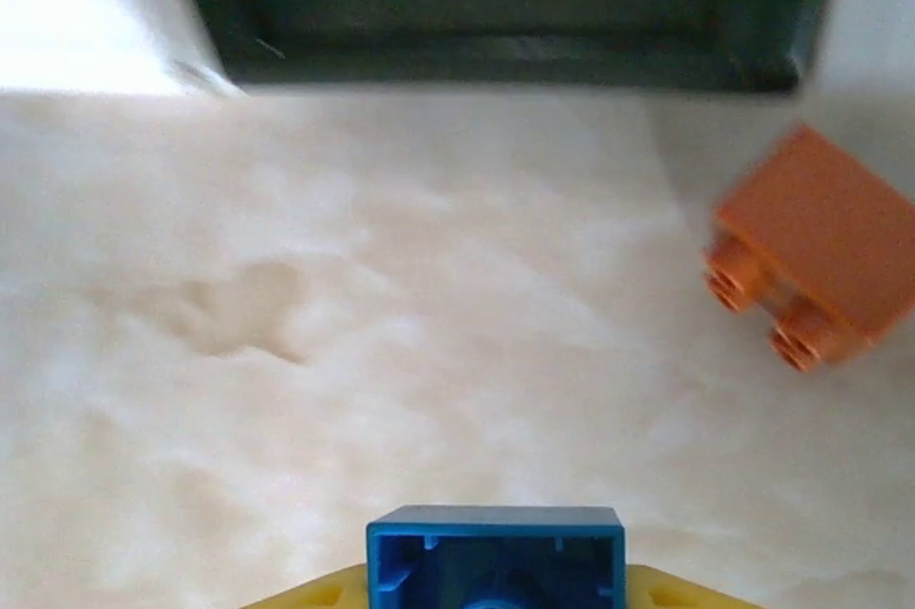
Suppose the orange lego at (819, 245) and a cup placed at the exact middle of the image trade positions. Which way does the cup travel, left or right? Right
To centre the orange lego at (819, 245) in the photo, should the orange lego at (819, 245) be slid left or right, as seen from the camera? Left
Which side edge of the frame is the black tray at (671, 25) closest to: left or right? Right
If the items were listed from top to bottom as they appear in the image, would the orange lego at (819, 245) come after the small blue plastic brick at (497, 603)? No
